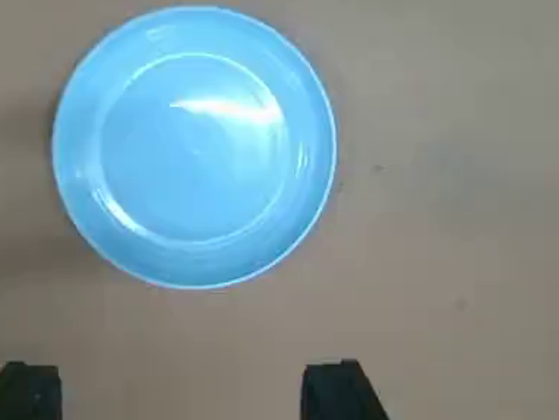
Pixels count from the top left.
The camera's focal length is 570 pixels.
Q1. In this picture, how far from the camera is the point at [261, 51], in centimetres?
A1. About 39.4 centimetres.

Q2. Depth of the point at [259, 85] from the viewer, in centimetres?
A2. About 40.4 centimetres.

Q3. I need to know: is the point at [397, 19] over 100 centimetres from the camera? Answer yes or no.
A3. No.

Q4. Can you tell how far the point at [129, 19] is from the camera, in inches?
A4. About 15.1 inches.

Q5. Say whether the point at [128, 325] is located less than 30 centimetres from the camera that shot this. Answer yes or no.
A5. No.

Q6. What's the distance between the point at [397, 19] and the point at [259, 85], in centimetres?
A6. About 11.4 centimetres.

